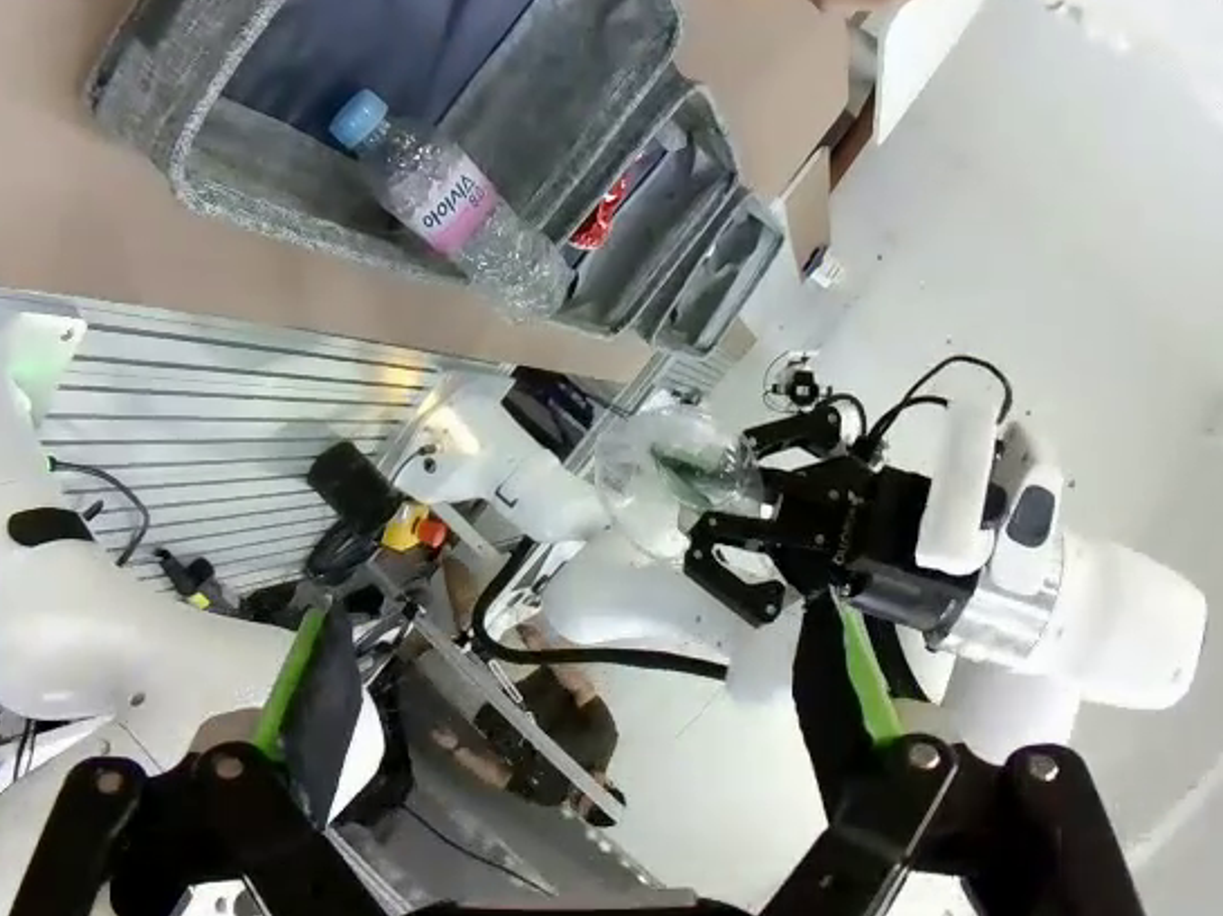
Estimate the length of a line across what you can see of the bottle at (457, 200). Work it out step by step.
True size: about 4.8 cm
Edge pixels: (424, 239), (482, 173)
Apparent size = sqrt((482 - 424)^2 + (239 - 173)^2) = 88 px
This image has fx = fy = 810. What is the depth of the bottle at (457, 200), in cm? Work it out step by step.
Depth = focal length * true size / apparent size = 810 * 4.8 / 88 = 44.2 cm
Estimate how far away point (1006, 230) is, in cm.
326.1
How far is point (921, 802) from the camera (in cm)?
8.4
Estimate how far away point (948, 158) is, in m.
3.339
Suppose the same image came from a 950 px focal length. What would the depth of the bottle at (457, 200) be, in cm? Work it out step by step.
Depth = focal length * true size / apparent size = 950 * 4.8 / 88 = 51.8 cm
